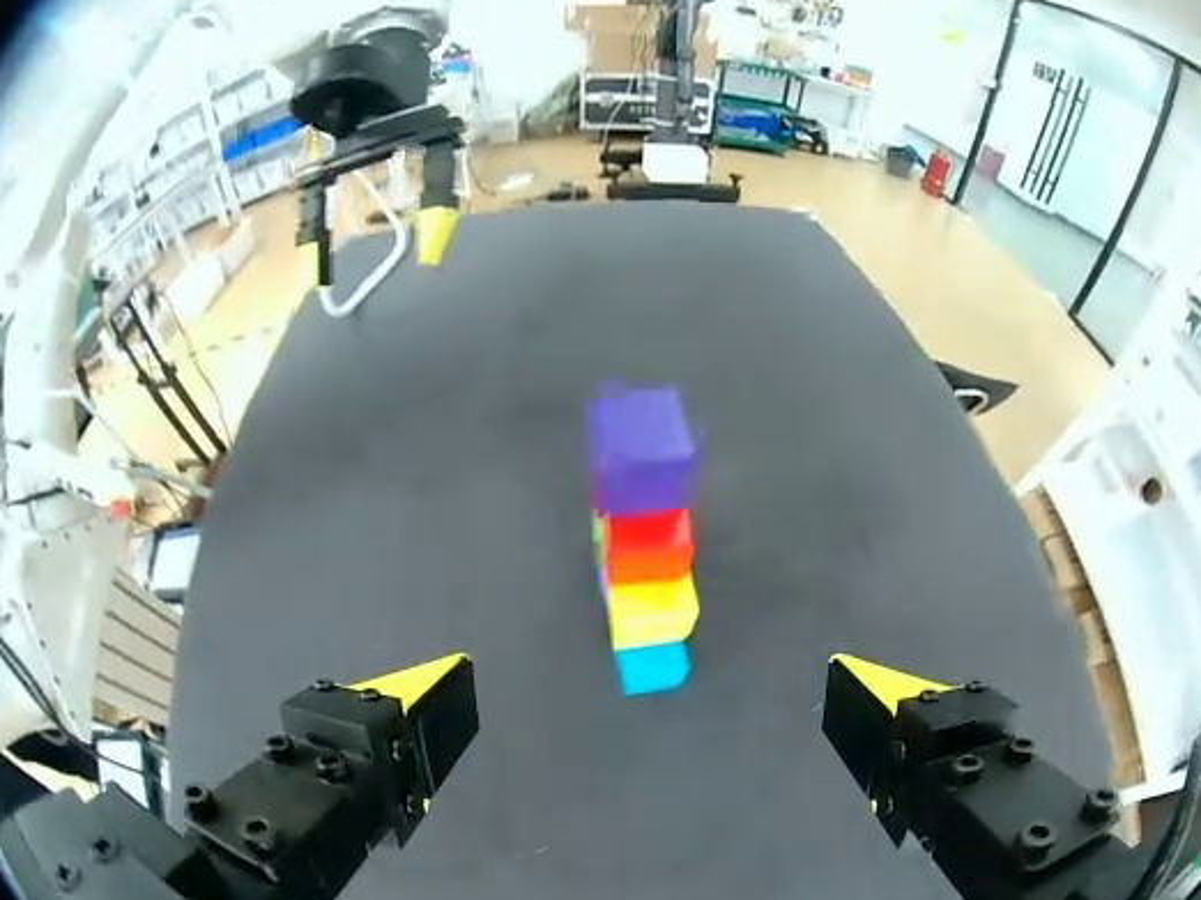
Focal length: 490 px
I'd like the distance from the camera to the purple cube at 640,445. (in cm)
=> The camera sees the purple cube at 640,445 at a depth of 14.6cm.
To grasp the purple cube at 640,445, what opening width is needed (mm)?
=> The span of the purple cube at 640,445 from edge to edge is 32mm.
